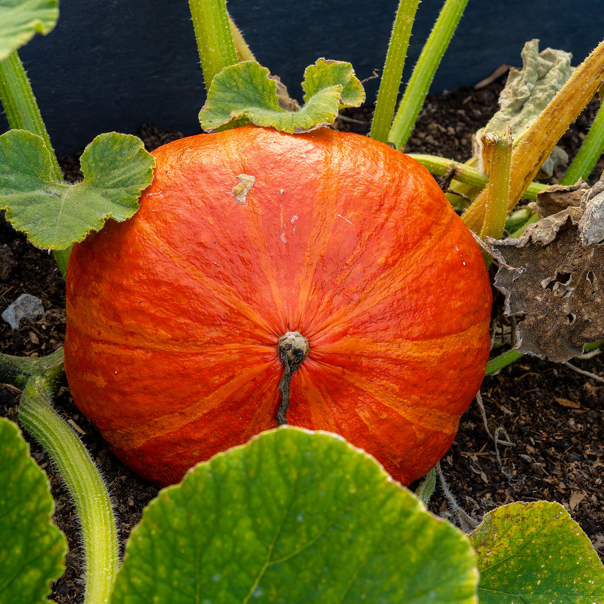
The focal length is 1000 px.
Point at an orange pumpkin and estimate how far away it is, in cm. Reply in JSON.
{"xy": [271, 283], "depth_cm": 59.6}
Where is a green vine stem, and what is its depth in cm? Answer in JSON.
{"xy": [466, 173], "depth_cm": 75.6}
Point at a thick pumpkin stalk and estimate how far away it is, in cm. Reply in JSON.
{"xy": [496, 181], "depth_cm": 68.9}
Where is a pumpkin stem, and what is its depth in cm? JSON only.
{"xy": [291, 364], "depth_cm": 58.6}
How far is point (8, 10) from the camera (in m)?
0.53
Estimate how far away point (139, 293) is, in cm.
60.5
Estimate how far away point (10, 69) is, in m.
0.71
